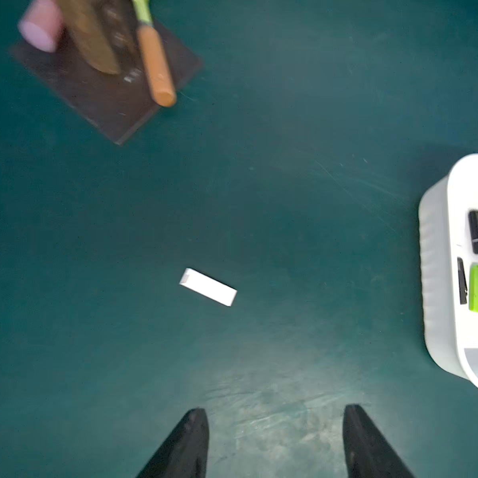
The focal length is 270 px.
> What forward distance along the approach axis separates the fingertips from the storage box seen at (433, 269)? Round it.
Around 20 cm.
> How far left or right should I steer the arm to line up with the storage box seen at (433, 269)? Round it.
18 cm right.
